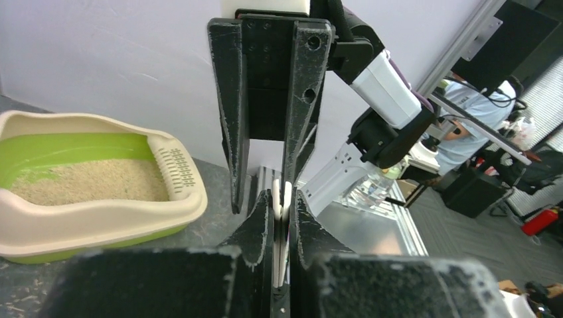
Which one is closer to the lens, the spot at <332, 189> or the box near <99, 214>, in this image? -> The box near <99, 214>
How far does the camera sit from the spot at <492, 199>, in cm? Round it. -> 290 centimetres
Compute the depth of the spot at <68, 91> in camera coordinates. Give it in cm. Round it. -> 75 centimetres
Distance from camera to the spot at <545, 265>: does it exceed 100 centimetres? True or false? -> True
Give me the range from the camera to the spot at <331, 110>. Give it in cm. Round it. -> 80 centimetres
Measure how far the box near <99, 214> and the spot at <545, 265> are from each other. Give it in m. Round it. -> 3.95 metres
